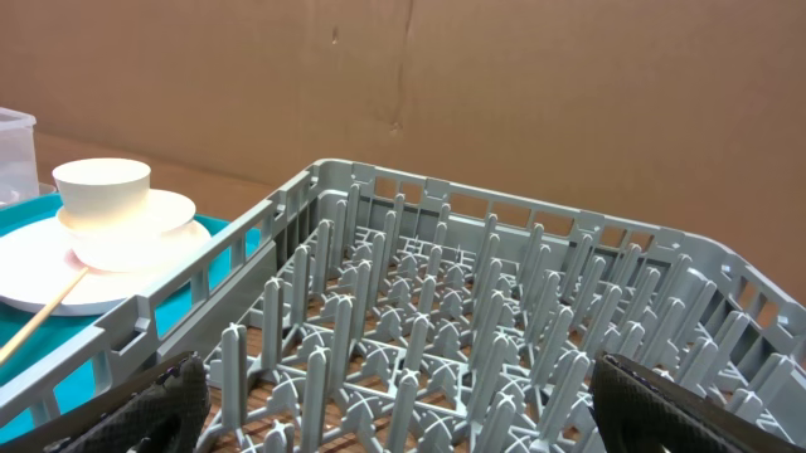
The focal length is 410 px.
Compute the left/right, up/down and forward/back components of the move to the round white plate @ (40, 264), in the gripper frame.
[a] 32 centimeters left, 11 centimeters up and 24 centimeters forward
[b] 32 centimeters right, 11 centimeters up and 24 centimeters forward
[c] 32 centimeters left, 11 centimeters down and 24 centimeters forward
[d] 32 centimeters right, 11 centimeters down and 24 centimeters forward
c
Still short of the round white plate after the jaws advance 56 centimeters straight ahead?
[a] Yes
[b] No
b
